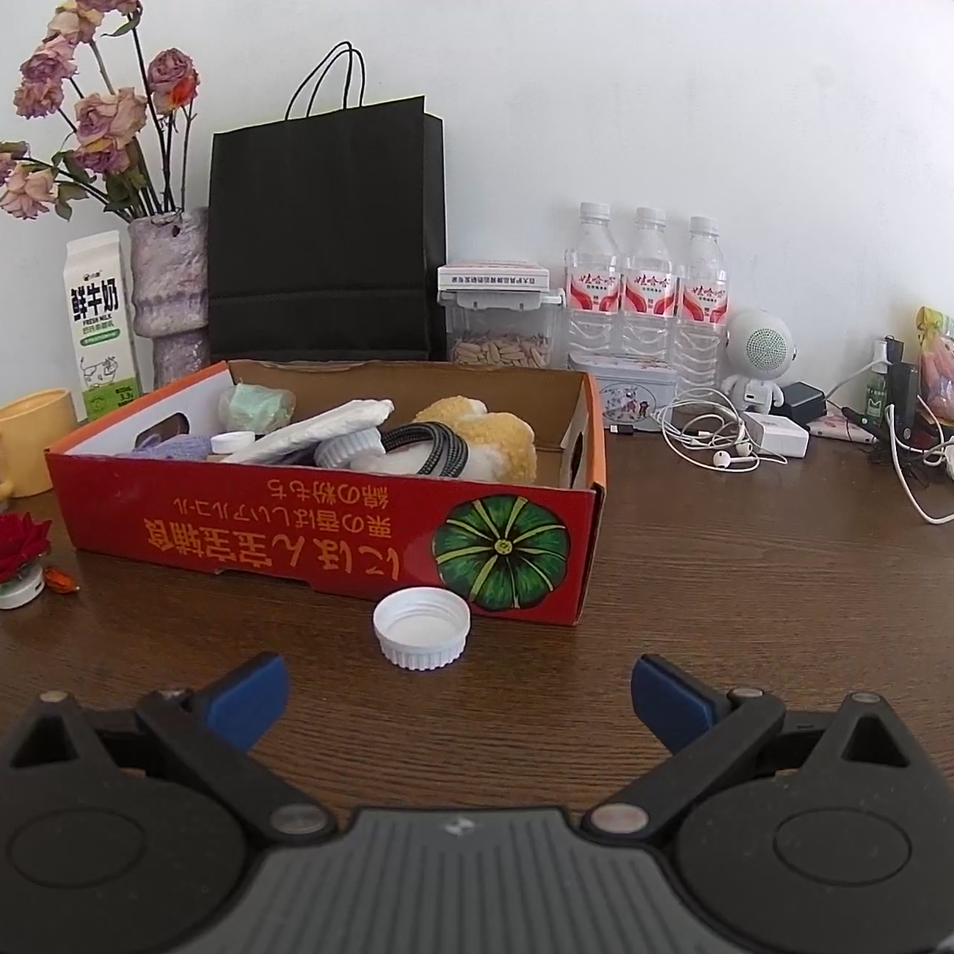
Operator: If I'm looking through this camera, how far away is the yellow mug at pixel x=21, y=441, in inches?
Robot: roughly 14.0 in
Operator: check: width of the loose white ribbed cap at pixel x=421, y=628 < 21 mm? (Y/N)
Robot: N
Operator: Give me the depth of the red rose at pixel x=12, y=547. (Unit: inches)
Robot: roughly 9.4 in
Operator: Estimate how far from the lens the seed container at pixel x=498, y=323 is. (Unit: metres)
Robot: roughly 0.494 m
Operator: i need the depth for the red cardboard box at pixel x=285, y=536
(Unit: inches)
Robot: roughly 10.0 in
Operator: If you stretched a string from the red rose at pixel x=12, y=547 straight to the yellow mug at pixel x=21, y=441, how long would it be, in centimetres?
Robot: roughly 19.1 cm
